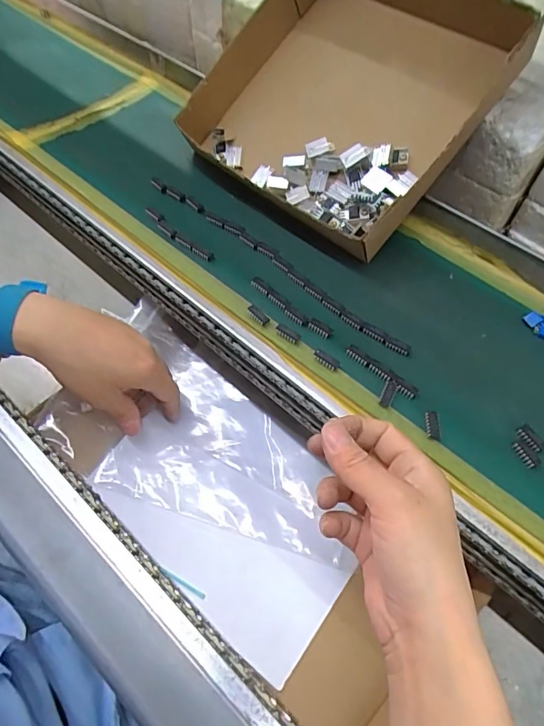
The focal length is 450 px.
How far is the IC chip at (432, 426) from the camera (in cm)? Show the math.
Edges: (431, 410), (433, 440)
Actual span ≈ 1.9 cm
Span in the image = √((433 − 431)² + (440 − 410)²) = 30 px
Depth = focal length × actual span ÷ span in the image = 450 × 1.9 ÷ 30 = 28.5 cm
